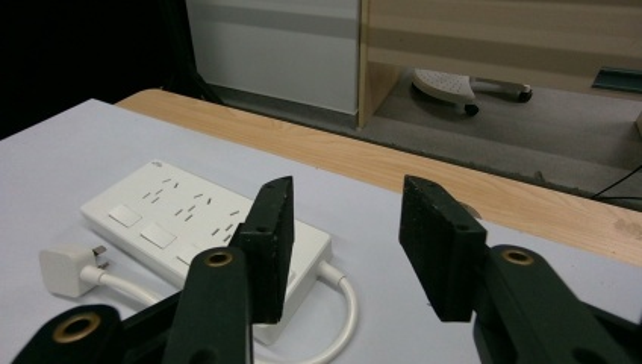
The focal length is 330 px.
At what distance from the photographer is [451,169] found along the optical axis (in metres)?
0.38

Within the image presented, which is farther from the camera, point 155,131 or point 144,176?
point 155,131

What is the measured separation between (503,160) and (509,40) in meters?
0.49

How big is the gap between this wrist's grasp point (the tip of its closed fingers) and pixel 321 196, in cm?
21.2

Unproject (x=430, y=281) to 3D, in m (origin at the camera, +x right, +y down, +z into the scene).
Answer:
(0.028, 0.025, 0.083)

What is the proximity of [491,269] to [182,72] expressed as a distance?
55.69 inches

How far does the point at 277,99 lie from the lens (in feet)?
5.46

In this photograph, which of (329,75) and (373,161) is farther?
(329,75)

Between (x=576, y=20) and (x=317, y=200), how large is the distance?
1.16 m

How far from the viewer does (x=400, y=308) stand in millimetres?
233

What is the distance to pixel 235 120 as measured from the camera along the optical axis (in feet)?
1.58

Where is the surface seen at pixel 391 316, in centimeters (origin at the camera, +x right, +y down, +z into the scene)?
(5.0, 9.3, 23.0)

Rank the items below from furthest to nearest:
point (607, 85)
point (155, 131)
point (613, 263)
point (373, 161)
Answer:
point (607, 85) > point (155, 131) > point (373, 161) > point (613, 263)

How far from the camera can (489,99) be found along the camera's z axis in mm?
1775

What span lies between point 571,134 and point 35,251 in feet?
6.20

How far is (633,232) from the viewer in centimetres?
29.8

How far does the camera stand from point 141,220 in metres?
0.28

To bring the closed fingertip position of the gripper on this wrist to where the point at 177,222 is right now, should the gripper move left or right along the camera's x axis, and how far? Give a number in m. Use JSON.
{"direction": "left", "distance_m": 0.126}

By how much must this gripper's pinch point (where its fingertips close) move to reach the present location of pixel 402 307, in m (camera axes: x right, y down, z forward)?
(0.050, 0.081, 0.122)

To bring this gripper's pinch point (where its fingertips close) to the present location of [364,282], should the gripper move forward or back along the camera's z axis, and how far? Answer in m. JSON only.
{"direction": "forward", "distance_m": 0.138}

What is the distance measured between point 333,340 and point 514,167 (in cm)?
138.4

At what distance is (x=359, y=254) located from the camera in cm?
27.1

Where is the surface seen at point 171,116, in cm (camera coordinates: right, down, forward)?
(-22.6, -10.2, 50.2)

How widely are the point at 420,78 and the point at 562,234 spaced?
1.59 m

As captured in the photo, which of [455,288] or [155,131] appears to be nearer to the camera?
[455,288]

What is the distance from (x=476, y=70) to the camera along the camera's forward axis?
3.974ft

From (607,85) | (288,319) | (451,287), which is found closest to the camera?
(451,287)
